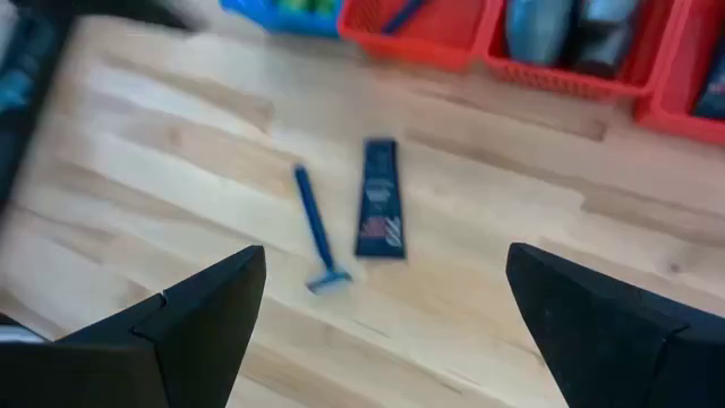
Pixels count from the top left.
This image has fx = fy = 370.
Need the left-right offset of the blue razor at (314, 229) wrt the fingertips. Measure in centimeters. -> 5.4 centimetres to the left.
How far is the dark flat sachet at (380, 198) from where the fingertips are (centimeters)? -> 20.2 centimetres, roughly.
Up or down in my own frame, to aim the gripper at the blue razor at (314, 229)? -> You'd move down.
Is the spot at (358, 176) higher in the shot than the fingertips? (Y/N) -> Y.
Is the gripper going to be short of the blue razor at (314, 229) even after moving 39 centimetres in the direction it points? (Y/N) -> N
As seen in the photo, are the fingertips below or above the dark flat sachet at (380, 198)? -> The fingertips appear below the dark flat sachet at (380, 198) in the photo.
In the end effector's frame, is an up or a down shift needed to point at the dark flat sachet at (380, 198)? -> It's down.
